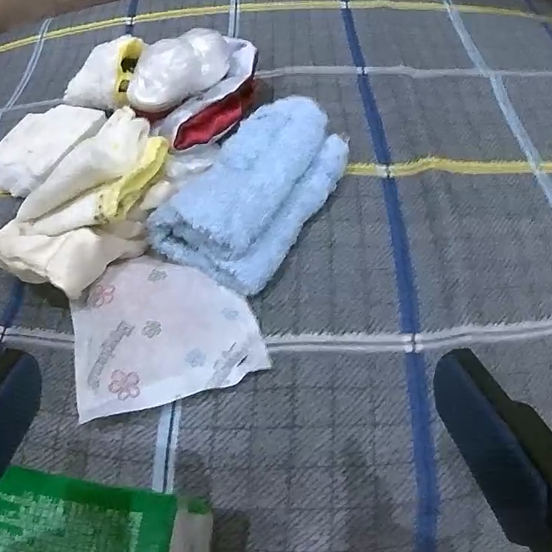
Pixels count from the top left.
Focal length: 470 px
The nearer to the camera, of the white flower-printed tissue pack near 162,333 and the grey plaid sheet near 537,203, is the white flower-printed tissue pack.
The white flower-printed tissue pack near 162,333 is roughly 0.082 metres across.
